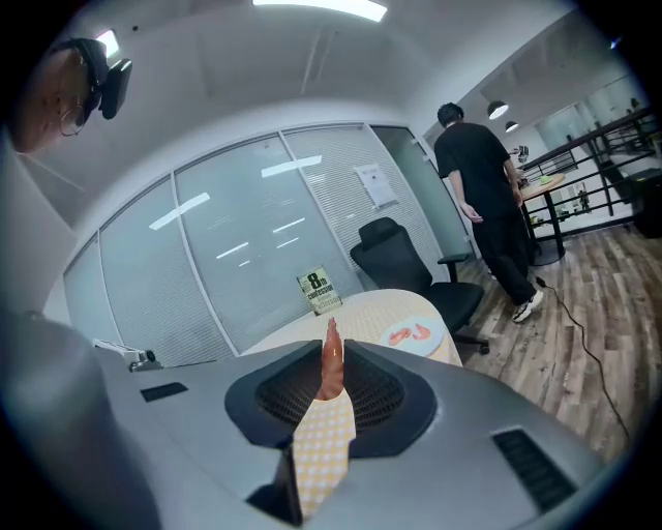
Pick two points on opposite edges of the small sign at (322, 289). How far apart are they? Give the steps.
Physical size ≈ 15.6 cm
Edge pixels: (307, 298), (331, 285)
Apparent size = √((331 − 307)² + (298 − 285)²) = 27 px
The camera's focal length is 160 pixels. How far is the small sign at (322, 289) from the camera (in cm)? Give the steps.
Distance from the camera = focal length × physical size / apparent size = 160 × 15.6 / 27 = 92.4 cm
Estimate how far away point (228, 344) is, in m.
0.945
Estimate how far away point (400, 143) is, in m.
1.890
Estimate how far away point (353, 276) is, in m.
1.277
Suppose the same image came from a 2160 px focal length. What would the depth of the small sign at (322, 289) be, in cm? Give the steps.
Distance from the camera = focal length × physical size / apparent size = 2160 × 15.6 / 27 = 1248.0 cm
